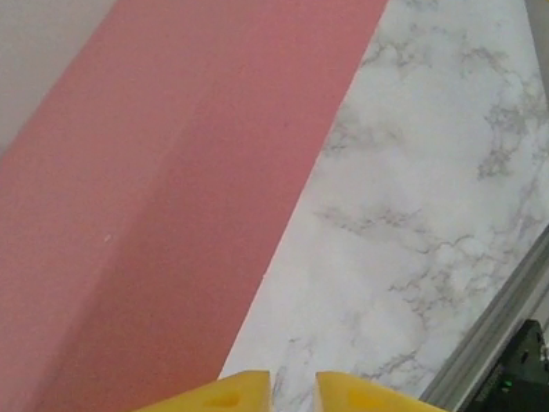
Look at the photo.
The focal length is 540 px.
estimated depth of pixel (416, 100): 39.4cm
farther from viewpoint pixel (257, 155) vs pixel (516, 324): pixel (516, 324)
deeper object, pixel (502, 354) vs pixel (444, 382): pixel (502, 354)
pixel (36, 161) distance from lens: 16.6cm
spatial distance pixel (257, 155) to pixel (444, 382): 34.0cm
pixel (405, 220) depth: 37.3cm
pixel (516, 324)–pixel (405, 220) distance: 19.4cm
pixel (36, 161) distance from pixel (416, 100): 29.5cm
